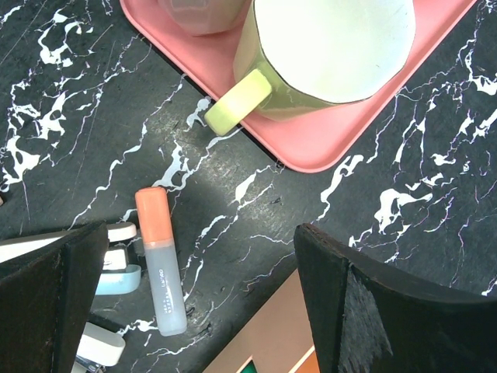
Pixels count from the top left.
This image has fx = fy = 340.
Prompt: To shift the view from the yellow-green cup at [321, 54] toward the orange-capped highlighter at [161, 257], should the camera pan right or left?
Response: left

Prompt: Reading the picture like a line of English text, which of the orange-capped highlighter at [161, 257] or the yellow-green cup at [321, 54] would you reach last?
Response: the yellow-green cup

